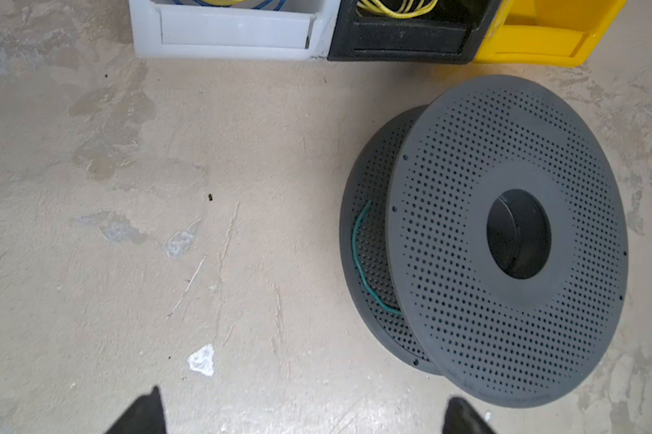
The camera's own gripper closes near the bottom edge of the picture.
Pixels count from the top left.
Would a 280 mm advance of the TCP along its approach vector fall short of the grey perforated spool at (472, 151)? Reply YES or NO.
NO

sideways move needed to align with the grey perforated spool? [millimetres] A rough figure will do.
right 110 mm

